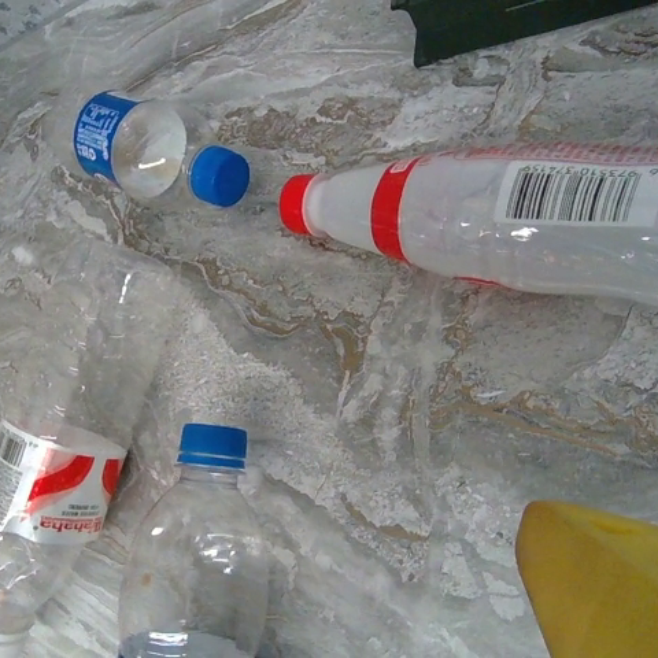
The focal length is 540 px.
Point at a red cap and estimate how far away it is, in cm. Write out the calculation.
Pixel: (292, 198)
Edges: (294, 232), (298, 176)
Size in pixels = sqrt((298 - 294)**2 + (232 - 176)**2) = 56 px
Real size ~ 2.7 cm
Depth = focal length * real size / size in pixels = 540 * 2.7 / 56 = 26.0 cm
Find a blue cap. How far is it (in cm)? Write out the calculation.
Pixel: (218, 170)
Edges: (191, 166), (247, 185)
Size in pixels = sqrt((247 - 191)**2 + (185 - 166)**2) = 59 px
Real size ~ 3.2 cm
Depth = focal length * real size / size in pixels = 540 * 3.2 / 59 = 29.3 cm
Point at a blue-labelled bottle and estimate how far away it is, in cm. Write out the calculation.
Pixel: (155, 150)
Edges: (138, 201), (155, 101)
Size in pixels = sqrt((155 - 138)**2 + (201 - 101)**2) = 101 px
Real size ~ 5.8 cm
Depth = focal length * real size / size in pixels = 540 * 5.8 / 101 = 31.0 cm
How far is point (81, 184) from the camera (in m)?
0.411
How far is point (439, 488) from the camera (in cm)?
21.8
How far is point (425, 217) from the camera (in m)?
0.203
